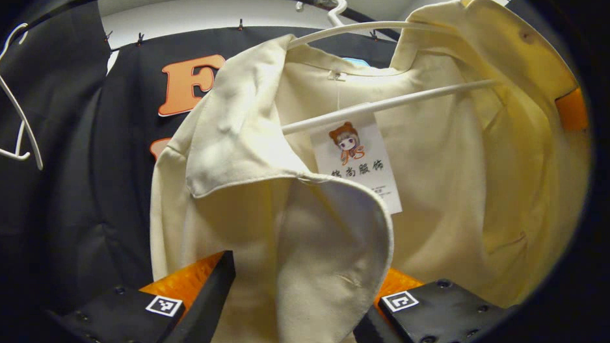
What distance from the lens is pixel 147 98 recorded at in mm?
630

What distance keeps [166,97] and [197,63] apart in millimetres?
219

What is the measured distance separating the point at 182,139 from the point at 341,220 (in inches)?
5.99

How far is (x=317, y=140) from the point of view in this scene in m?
0.166

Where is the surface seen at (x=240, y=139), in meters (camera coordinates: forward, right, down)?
(0.109, -0.035, -0.020)

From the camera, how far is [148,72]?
0.643m

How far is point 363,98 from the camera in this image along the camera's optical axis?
0.170 metres

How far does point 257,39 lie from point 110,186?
0.940m

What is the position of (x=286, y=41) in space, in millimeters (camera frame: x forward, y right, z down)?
(156, -13, -135)

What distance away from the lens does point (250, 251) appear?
0.137 meters

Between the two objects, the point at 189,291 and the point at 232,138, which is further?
the point at 232,138

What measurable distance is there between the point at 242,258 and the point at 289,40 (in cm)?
21.5

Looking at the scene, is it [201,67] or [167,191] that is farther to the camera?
[201,67]

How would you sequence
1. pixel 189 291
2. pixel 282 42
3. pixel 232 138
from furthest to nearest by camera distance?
pixel 282 42, pixel 232 138, pixel 189 291

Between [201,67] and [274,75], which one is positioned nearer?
[274,75]

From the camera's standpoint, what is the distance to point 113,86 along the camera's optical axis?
57.4 centimetres

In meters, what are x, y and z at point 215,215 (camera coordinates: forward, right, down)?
(0.134, -0.062, 0.037)

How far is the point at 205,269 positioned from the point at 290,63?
0.203m

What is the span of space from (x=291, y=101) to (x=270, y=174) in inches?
4.16

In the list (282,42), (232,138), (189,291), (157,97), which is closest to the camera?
(189,291)

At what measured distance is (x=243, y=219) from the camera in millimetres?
138

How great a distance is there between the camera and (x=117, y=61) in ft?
1.942

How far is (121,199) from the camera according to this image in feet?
1.745
